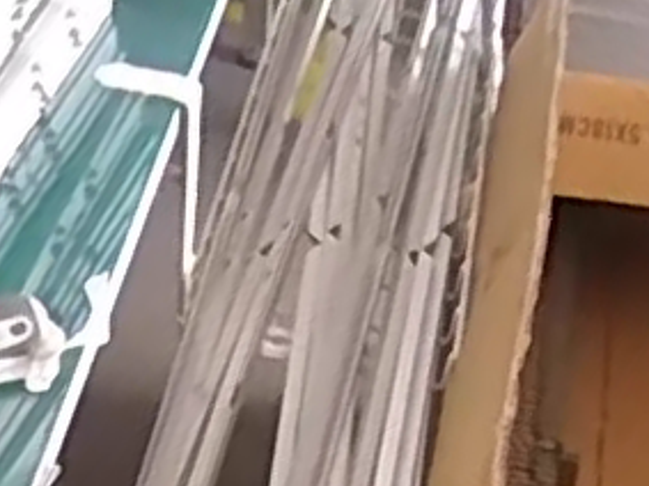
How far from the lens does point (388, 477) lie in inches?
34.83

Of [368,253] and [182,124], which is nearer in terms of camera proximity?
[182,124]

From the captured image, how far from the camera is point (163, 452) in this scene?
876 millimetres

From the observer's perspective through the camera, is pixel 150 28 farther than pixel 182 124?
Yes

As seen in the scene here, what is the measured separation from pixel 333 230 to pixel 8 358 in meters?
0.403

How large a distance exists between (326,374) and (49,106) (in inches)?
10.45

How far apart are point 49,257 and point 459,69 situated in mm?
470

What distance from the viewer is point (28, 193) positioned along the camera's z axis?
81.1 centimetres

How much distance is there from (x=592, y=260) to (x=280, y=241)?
0.930ft

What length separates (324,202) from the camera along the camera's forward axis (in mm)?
1044

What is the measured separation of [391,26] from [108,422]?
1.383 feet

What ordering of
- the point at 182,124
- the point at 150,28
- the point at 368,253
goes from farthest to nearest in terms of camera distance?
the point at 150,28
the point at 368,253
the point at 182,124

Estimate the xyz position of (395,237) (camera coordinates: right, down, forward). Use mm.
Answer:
(51, -4, 1017)

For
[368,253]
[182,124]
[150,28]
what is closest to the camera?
[182,124]

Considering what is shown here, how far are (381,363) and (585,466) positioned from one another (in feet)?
0.735

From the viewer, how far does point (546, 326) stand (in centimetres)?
117.6

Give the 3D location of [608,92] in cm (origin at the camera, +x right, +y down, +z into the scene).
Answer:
(22.9, -12.0, 115.4)

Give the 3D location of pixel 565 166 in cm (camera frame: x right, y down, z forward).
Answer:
(18.9, -6.0, 111.7)

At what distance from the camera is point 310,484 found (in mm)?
854

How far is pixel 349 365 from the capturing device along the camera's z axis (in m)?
0.947

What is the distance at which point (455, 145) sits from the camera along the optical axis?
3.656 ft

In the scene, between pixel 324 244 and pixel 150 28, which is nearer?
pixel 324 244

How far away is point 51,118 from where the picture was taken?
818 mm
